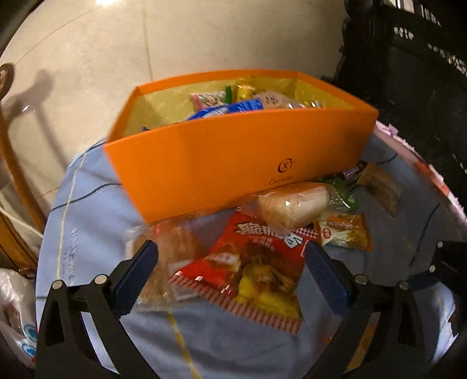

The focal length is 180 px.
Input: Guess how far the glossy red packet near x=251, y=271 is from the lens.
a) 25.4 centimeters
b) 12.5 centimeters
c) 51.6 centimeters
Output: b
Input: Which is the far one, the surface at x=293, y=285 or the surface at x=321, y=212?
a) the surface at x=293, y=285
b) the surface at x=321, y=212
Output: b
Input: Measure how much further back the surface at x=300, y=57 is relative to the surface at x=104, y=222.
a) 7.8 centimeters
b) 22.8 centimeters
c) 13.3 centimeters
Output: c
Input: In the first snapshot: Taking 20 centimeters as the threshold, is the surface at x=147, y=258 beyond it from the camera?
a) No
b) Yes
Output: a
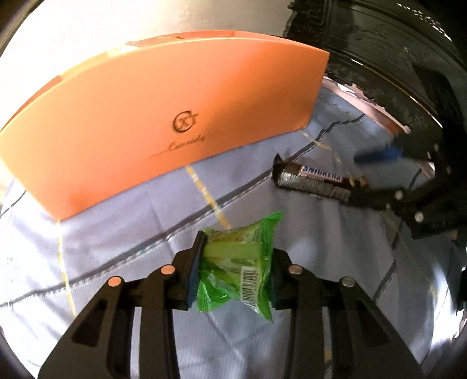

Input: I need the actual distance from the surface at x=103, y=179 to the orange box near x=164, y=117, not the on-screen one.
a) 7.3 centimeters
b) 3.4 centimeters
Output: a
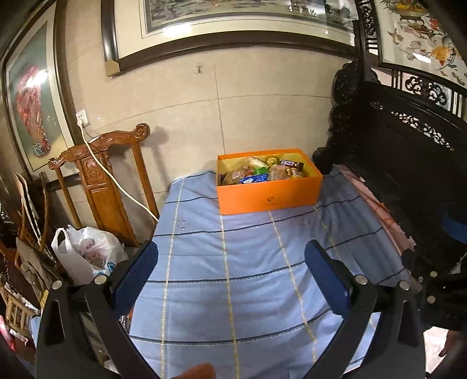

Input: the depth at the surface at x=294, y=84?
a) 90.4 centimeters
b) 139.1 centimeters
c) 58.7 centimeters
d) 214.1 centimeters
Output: c
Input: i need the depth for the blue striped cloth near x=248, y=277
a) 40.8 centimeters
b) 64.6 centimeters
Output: a
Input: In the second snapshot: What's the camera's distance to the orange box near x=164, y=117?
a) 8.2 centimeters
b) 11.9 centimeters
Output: b
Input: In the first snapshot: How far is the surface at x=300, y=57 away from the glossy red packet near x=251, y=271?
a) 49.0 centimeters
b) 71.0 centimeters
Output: a
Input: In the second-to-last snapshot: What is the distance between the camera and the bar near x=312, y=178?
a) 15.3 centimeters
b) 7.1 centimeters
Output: a
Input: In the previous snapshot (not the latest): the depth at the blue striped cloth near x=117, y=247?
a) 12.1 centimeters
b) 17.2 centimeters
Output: a
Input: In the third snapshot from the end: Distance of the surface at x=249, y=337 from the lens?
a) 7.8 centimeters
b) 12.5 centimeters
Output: b
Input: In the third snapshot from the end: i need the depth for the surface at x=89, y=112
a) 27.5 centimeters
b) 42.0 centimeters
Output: a
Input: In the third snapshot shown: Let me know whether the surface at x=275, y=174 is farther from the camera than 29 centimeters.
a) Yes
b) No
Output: a
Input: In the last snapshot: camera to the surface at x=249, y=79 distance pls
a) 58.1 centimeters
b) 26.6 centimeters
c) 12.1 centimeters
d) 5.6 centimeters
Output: a
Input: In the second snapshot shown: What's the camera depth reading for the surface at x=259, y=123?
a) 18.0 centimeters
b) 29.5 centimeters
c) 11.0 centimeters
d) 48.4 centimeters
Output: a
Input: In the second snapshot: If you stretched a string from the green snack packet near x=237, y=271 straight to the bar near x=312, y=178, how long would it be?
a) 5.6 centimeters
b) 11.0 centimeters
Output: b
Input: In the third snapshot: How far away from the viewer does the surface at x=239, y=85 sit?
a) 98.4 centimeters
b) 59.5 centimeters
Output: b
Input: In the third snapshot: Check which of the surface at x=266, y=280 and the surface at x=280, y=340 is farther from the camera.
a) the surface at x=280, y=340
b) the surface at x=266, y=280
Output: b
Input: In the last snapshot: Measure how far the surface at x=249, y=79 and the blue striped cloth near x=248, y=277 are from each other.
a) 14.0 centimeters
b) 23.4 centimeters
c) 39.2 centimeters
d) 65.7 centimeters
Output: d
